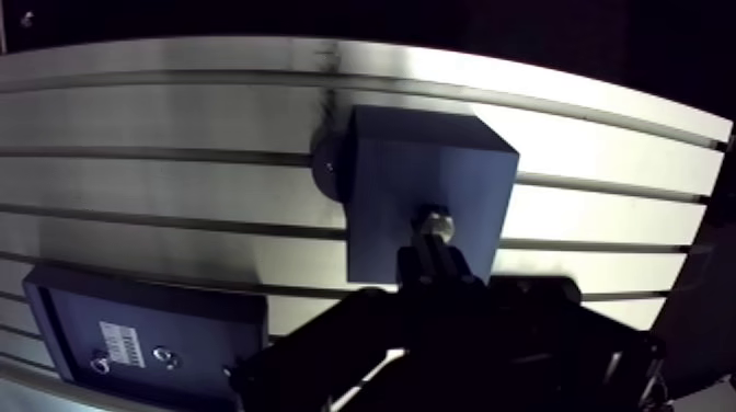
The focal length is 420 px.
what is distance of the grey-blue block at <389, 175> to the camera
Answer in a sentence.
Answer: The distance between the camera and the grey-blue block at <389, 175> comes out to 183 mm.
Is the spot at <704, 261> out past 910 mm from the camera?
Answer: Yes
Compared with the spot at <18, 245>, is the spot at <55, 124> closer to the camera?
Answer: Yes
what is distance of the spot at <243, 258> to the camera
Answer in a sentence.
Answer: The spot at <243, 258> sits 285 mm from the camera.
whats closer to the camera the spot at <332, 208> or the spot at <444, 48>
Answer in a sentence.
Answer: Between the spot at <332, 208> and the spot at <444, 48>, the one closer to the camera is the spot at <444, 48>.
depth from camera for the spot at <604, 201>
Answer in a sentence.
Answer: Measured from the camera, the spot at <604, 201> is 269 mm away.
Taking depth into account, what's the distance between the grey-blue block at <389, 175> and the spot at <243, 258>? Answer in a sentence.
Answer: The direct distance between the grey-blue block at <389, 175> and the spot at <243, 258> works out to 145 mm.
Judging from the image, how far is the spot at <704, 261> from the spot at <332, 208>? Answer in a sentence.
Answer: The spot at <704, 261> and the spot at <332, 208> sit about 2153 mm from each other.
